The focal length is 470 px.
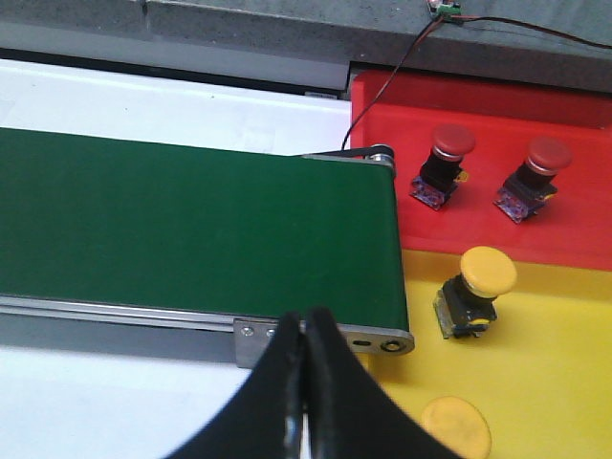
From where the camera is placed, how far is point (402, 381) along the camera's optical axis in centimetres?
34.2

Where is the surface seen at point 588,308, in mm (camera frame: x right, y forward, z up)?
(236, 393, -74)

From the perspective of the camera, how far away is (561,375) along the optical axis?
35.2cm

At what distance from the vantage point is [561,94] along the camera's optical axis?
20.75 inches

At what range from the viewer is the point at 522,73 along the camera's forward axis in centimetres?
50.3

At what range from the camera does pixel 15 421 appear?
1.006 ft

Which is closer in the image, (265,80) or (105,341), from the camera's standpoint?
(105,341)

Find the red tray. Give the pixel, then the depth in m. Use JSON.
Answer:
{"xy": [575, 224], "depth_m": 0.453}

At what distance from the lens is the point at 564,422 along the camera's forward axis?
0.330m

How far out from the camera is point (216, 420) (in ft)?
0.229

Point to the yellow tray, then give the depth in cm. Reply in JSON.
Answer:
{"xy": [545, 374], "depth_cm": 35.2}

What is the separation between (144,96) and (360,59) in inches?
9.62

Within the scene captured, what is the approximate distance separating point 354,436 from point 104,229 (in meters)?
0.297

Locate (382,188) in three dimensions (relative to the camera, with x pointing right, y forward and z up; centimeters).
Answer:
(6.3, 37.2, 2.3)

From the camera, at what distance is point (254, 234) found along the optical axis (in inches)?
13.12

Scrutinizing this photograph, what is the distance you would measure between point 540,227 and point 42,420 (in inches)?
17.11

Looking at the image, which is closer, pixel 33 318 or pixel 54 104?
pixel 33 318

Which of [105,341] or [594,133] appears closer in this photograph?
[105,341]

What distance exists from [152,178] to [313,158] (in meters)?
0.127

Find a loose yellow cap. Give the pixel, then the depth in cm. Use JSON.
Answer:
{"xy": [457, 426], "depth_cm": 25.2}
